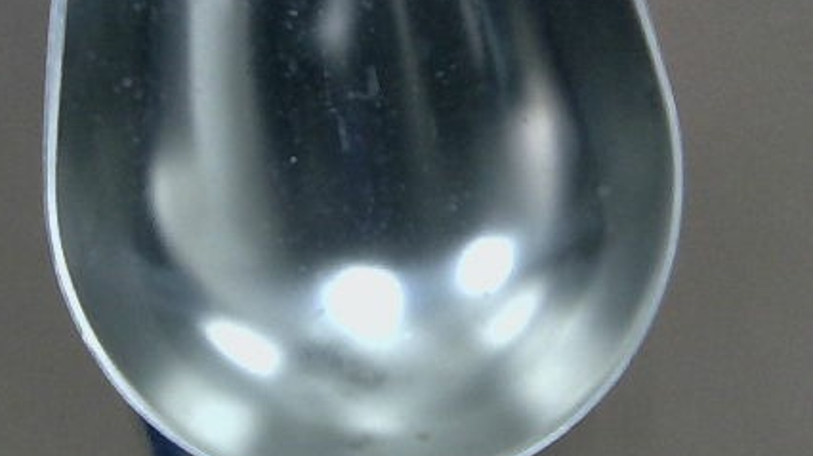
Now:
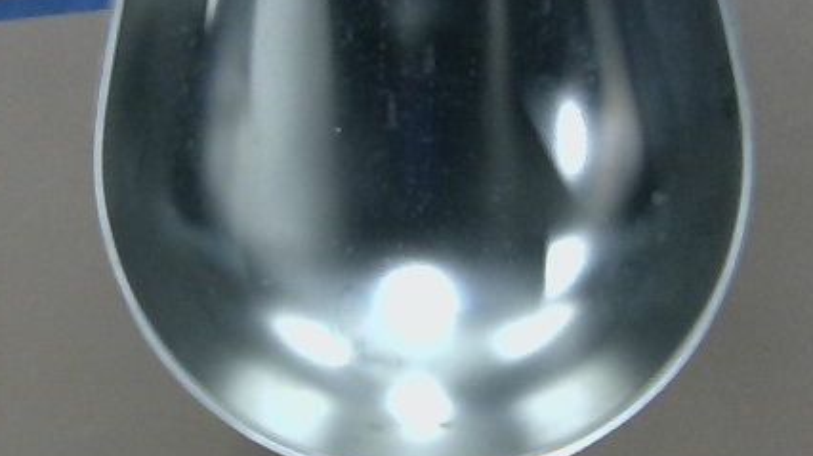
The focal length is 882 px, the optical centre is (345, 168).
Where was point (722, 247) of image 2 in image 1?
moved
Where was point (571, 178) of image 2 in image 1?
moved
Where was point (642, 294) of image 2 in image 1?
moved
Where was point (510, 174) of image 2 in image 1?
moved
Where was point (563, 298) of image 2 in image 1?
moved
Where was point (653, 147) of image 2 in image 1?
moved
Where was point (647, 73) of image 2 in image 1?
moved
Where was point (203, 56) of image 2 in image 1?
moved
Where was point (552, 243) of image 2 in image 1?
moved
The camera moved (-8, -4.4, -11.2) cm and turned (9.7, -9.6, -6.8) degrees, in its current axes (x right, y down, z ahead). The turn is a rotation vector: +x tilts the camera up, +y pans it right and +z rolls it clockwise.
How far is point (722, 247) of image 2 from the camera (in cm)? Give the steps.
Match in image 1: it moved, so can't triangulate
Depth by eye ≈ 14.0 cm
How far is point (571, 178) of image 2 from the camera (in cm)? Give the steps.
Match in image 1: it moved, so can't triangulate
Depth by eye ≈ 14.1 cm
